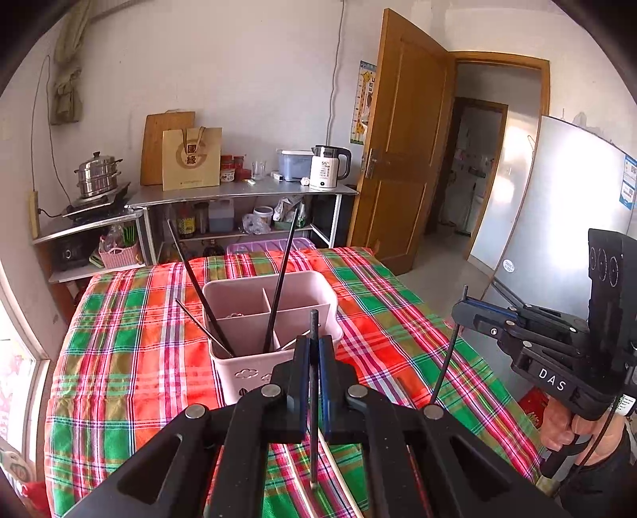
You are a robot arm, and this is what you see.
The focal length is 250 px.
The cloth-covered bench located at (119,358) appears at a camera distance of 11.1 in.
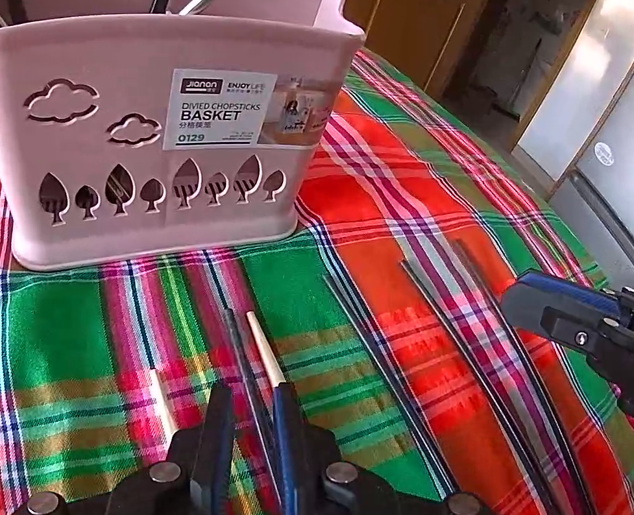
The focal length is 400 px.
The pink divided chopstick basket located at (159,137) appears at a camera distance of 5.3 in.
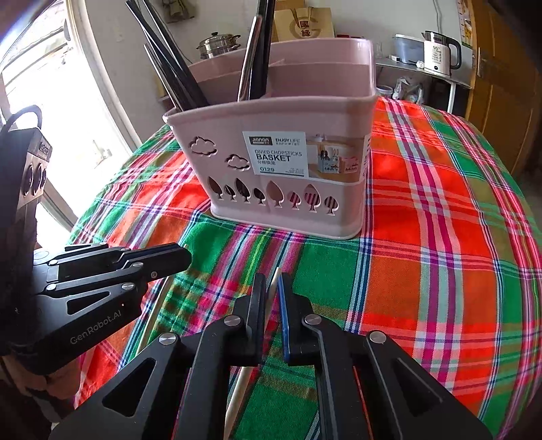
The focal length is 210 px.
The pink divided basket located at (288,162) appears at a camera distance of 4.9 in.
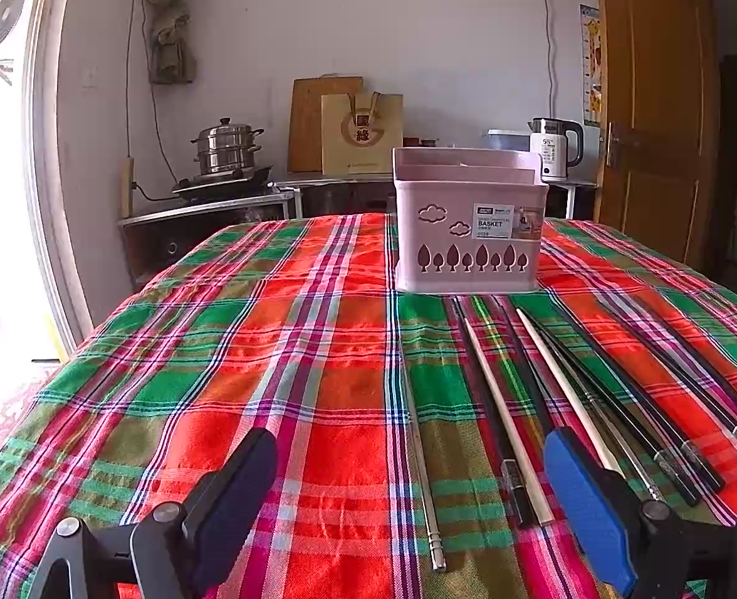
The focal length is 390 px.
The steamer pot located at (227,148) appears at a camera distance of 52.6 in.
